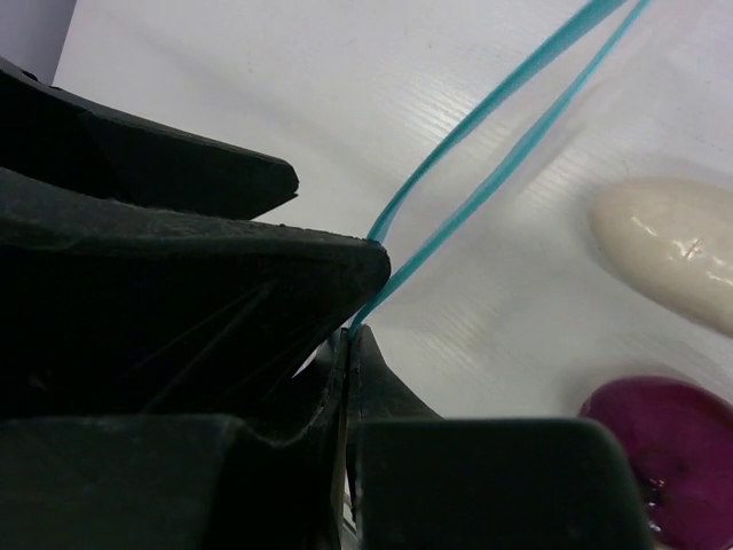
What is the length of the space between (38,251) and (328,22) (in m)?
0.318

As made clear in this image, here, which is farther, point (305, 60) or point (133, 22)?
point (133, 22)

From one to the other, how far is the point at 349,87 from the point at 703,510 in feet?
1.001

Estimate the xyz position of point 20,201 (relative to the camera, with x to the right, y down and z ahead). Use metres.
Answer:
(-0.049, -0.011, 0.062)

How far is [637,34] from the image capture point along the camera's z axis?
23.3cm

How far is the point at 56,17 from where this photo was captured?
485mm

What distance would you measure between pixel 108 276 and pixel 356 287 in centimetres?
5.7

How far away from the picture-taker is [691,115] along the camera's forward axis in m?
0.224

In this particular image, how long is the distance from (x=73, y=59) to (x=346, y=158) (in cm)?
36.5

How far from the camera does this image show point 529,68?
0.845 feet

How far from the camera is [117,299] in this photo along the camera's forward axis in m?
0.074

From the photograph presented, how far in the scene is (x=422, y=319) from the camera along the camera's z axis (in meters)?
0.300

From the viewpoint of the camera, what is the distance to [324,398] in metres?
0.088

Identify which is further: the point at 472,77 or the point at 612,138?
the point at 472,77

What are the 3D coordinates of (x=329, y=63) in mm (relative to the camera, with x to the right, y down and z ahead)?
(-28, -154, 324)

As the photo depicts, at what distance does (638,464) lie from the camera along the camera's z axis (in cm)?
19.3

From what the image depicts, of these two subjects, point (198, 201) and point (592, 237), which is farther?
point (592, 237)

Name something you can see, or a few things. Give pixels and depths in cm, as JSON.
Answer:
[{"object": "blue zipper", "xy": [497, 177], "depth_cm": 27.1}]
